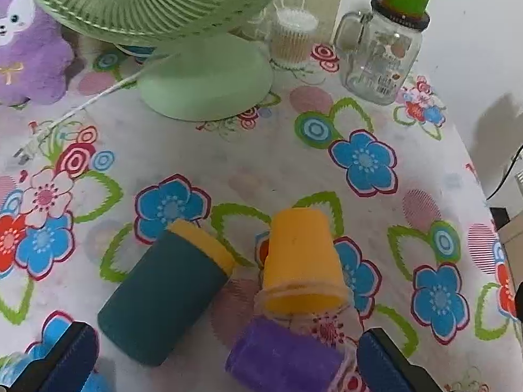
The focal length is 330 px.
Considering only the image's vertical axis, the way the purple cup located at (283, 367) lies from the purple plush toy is down.
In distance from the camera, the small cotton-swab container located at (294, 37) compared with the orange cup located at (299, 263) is farther.
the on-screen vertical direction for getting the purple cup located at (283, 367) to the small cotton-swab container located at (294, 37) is up
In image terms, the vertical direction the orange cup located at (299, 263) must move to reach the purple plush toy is up.
